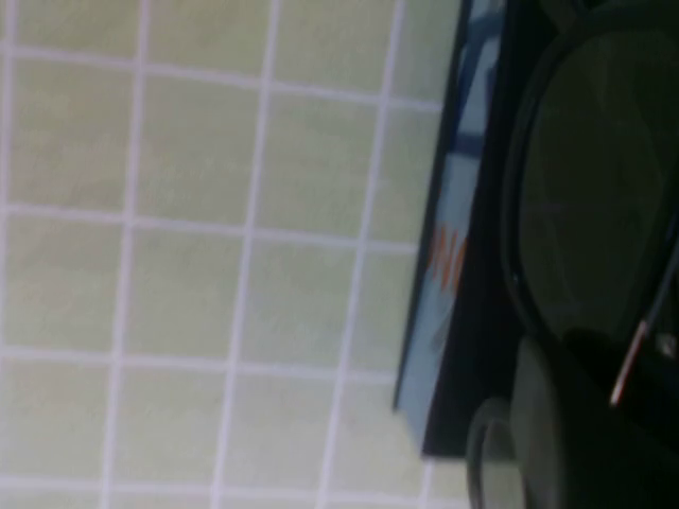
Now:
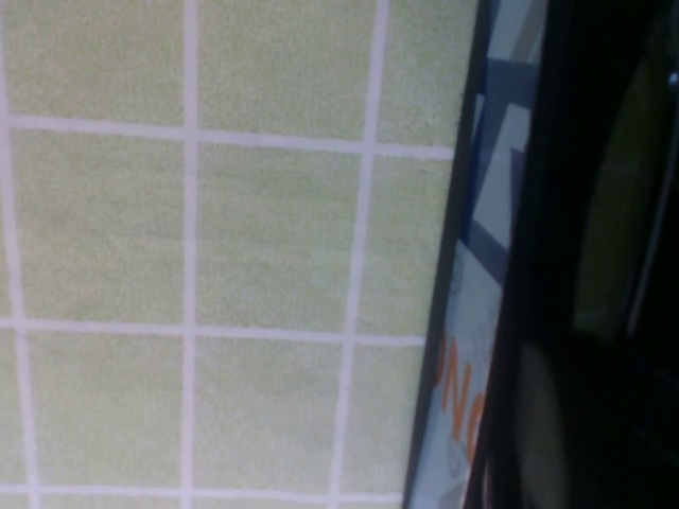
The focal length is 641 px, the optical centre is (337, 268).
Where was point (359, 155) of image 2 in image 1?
[376, 106]
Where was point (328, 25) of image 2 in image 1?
[360, 15]
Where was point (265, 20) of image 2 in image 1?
[318, 8]
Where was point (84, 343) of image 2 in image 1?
[168, 237]
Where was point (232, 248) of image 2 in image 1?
[283, 170]
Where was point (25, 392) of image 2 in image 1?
[120, 275]
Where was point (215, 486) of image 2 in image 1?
[255, 360]
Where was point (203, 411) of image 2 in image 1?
[251, 298]
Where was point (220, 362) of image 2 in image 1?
[266, 258]
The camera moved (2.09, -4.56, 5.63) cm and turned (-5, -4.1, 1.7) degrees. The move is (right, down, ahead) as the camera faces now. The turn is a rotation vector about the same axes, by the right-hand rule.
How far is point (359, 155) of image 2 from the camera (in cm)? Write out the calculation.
In image 1: (376, 106)
Lens distortion: small
Corrected for the turn = (376, 106) rotated by (5, 4.1, -1.7) degrees = (418, 42)
Shift in y = 42 - 155 = -113 px
Pixels from centre = 42 - 268 = -226 px
Depth = (focal length * move down - pixels from centre * move ahead) / shift = (641 * (-4.56) - (-226) * 5.63) / (-113) = (-2922.96 - (-1272.38)) / (-113) = -1650.58 / (-113) = 14.6 cm
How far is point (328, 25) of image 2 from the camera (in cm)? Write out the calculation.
In image 1: (360, 15)
Lens distortion: small
Corrected for the turn = (360, 15) rotated by (5, 4.1, -1.7) degrees = (399, -55)
Shift in y = -55 - 25 = -80 px
Pixels from centre = -55 - 268 = -323 px
Depth = (focal length * move down - pixels from centre * move ahead) / shift = (641 * (-4.56) - (-323) * 5.63) / (-80) = (-2922.96 - (-1818.49)) / (-80) = -1104.47 / (-80) = 13.8 cm
